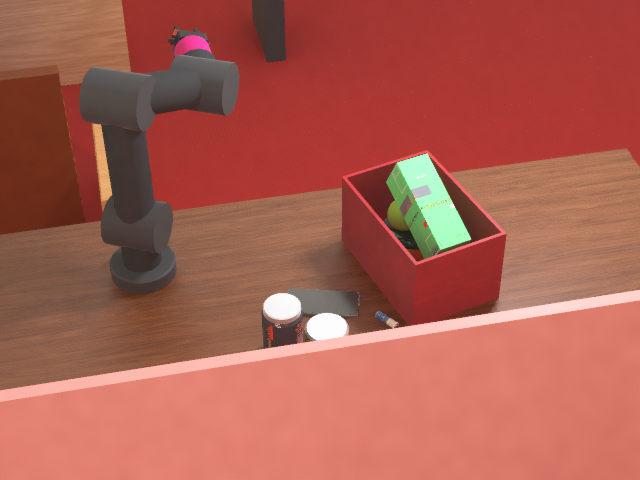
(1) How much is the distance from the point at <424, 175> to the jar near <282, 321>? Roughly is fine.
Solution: The direct distance between the point at <424, 175> and the jar near <282, 321> works out to 0.4 metres.
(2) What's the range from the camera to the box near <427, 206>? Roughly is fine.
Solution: The distance from the camera to the box near <427, 206> is 2.3 metres.
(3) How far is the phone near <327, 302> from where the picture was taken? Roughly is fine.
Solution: From where the picture was taken, the phone near <327, 302> is about 2.4 metres away.
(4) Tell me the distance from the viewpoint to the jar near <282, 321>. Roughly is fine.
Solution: The depth of the jar near <282, 321> is 2.2 metres.
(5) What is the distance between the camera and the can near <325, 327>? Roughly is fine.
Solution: The can near <325, 327> sits 2.3 metres from the camera.
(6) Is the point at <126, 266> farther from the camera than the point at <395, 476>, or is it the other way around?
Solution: For the point at <126, 266> versus the point at <395, 476>, the deeper object is the point at <126, 266>.
